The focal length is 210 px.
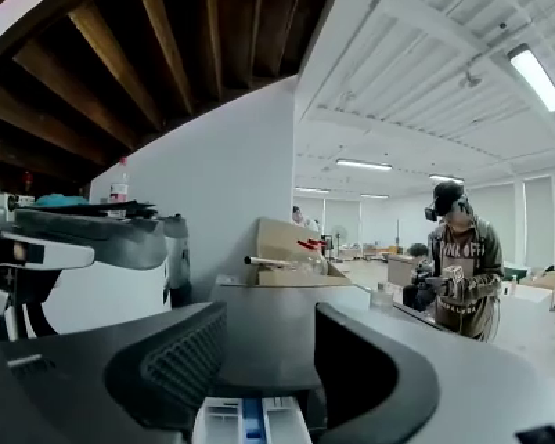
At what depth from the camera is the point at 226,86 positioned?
5.160 feet

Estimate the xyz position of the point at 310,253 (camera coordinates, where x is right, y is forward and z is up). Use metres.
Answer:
(0.190, 1.188, -0.183)

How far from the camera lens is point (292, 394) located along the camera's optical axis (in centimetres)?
28.2

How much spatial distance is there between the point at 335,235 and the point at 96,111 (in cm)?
528.4

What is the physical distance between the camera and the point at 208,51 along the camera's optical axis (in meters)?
1.014

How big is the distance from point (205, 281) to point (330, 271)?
0.995 meters

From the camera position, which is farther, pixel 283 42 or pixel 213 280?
pixel 213 280

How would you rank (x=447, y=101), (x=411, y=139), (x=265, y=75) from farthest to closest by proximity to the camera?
(x=411, y=139), (x=447, y=101), (x=265, y=75)

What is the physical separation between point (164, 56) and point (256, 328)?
131.9 cm

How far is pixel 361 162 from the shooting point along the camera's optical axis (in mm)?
3797

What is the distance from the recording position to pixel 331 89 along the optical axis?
2.096m

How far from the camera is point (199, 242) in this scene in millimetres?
1625

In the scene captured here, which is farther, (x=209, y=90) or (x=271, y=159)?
(x=271, y=159)

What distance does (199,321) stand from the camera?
78 millimetres

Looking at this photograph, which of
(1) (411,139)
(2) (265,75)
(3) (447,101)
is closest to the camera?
(2) (265,75)

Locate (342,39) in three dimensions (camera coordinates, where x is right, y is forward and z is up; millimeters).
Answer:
(468, 1133, 1280)

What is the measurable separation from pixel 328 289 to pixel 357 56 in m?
2.012

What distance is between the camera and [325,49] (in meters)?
1.245

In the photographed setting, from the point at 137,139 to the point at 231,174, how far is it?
2.802 ft

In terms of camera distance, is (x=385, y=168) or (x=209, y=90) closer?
(x=209, y=90)

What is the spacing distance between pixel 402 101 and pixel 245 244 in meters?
2.524

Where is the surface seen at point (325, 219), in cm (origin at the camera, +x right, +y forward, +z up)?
(126.4, 537.8, 6.6)

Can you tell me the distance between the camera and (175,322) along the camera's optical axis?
0.228 ft
